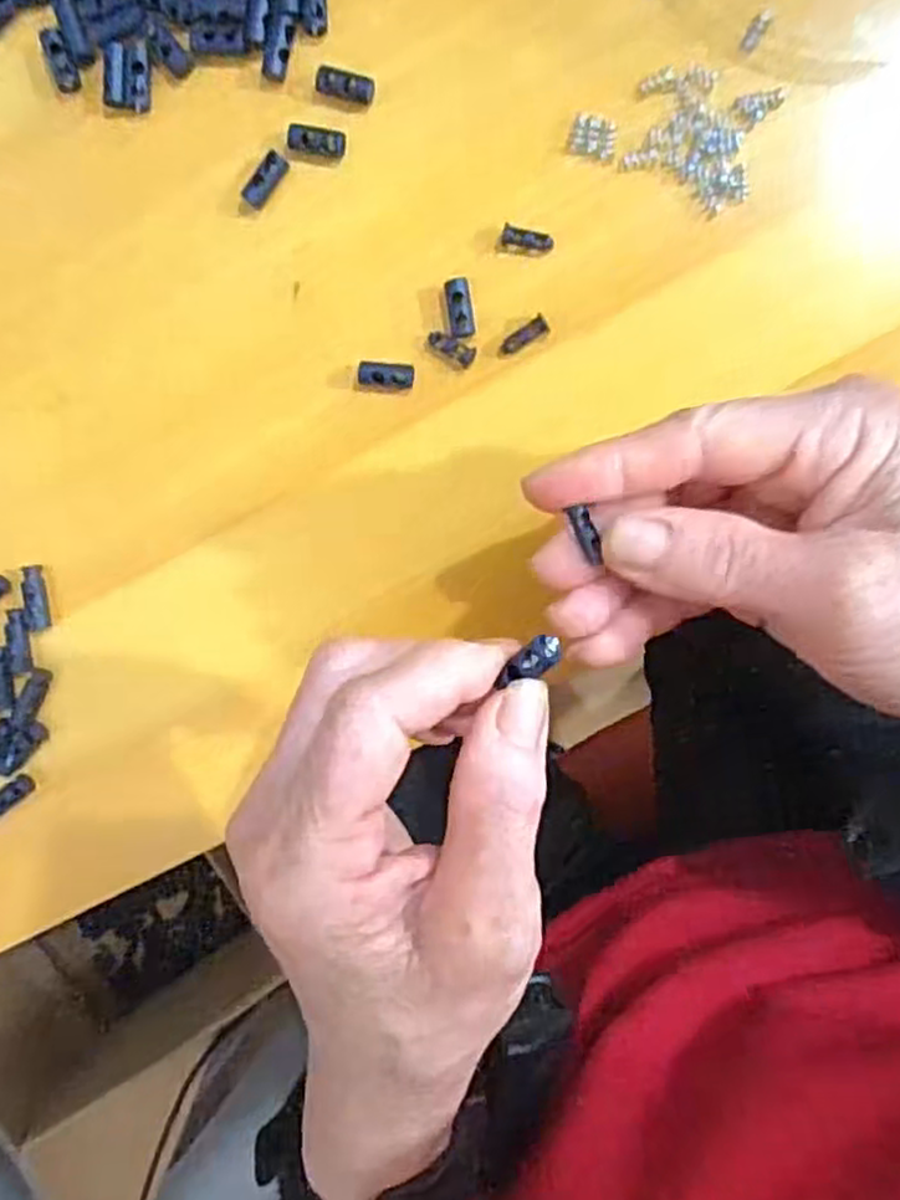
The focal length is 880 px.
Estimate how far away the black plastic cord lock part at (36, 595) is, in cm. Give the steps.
Endpoints: (30, 566), (41, 632)
True size ≈ 2.5 cm
Apparent size = √((41 - 30)² + (632 - 566)²) = 67 px
Distance from the camera = focal length · true size / apparent size = 880 · 2.5 / 67 = 32.8 cm
